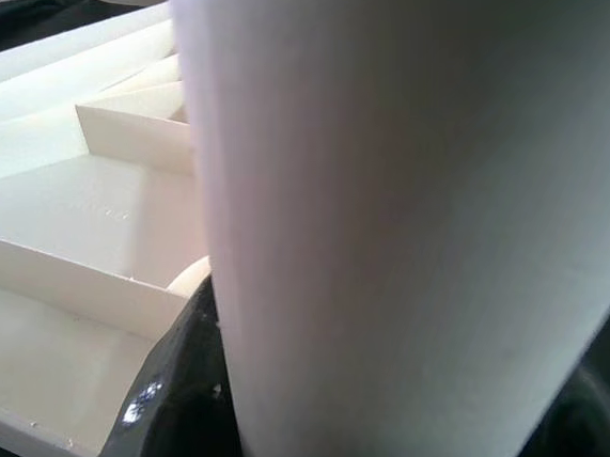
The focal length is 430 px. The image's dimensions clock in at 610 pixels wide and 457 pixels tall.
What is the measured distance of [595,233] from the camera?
0.049 metres

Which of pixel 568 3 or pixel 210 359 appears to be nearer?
pixel 568 3

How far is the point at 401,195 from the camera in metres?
0.047

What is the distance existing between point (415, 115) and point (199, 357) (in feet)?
0.144

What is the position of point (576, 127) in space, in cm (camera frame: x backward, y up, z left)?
(-4.2, 1.0, -2.7)

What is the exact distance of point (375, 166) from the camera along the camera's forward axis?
4.6 centimetres

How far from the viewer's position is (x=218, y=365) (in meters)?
0.063

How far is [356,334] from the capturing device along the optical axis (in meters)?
0.056

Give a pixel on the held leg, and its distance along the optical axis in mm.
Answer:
(395,229), 49 mm

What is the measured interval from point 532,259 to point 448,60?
0.082ft

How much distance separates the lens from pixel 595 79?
4.0 centimetres

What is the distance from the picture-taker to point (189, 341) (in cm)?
6.3

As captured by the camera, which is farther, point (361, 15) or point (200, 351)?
point (200, 351)

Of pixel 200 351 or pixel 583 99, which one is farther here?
pixel 200 351

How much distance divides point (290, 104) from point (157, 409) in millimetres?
43

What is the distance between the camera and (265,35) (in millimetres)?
44

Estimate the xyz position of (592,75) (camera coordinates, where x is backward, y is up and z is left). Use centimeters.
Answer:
(-4.0, 1.4, -2.7)
